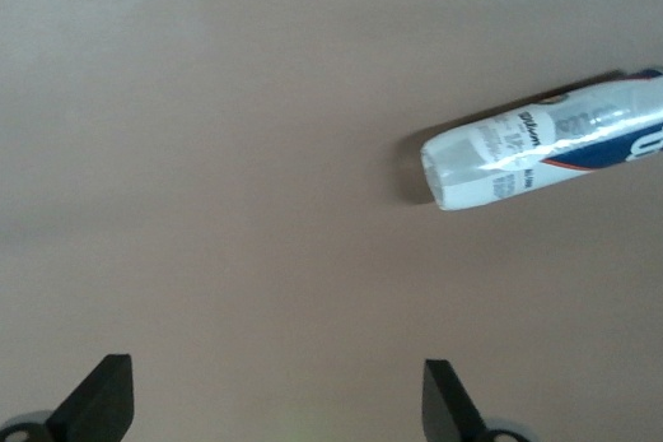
Q1. how far sideways is the can near (631, 117) from the tool tip
Use metres.
A1. Right: 0.277 m.

Q2. What advance is still needed to bring the fingertips level with the can near (631, 117)? Use metres.
A2. ~0.253 m.

Q3. Gripper frame: the can near (631, 117)'s up/down offset from the tool axis? Use metres.
A3. Up: 0.109 m.

